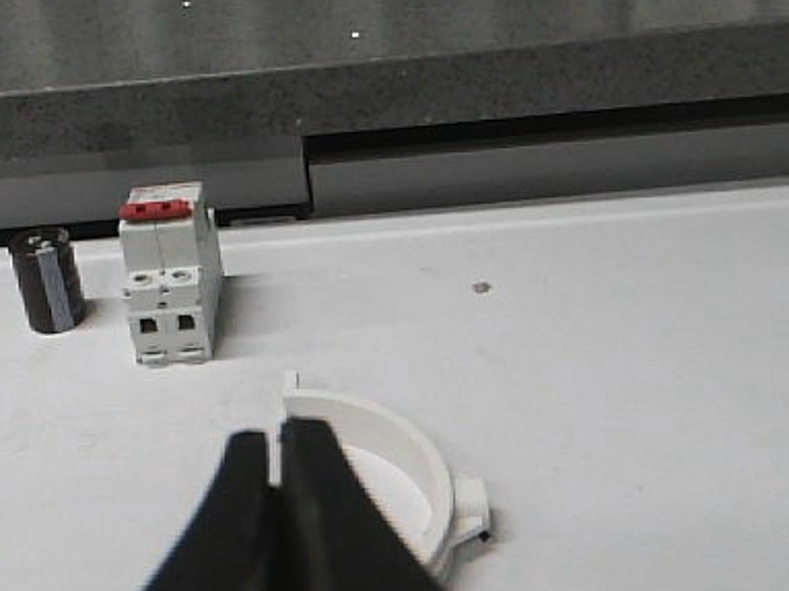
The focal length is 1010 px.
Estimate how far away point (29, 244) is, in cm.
49.9
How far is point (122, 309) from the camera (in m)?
0.522
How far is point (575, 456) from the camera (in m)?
0.387
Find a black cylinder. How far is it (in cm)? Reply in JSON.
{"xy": [40, 252], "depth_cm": 49.2}
